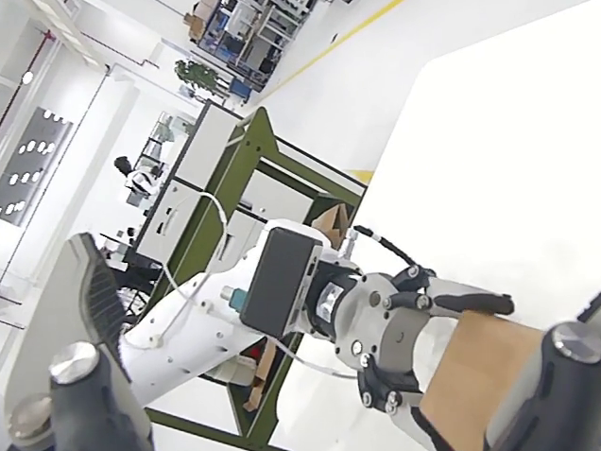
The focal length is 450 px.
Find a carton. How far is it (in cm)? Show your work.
Position in the image: (481, 370)
Endpoints: (444, 439), (506, 320)
Apparent span = √((506 - 444)² + (439 - 320)²) = 134 px
Physical span ≈ 7.8 cm
Depth = focal length · physical span / apparent span = 450 · 7.8 / 134 = 26.2 cm
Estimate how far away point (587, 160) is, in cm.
36.6
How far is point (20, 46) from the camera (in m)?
4.807
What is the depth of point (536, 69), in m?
0.469
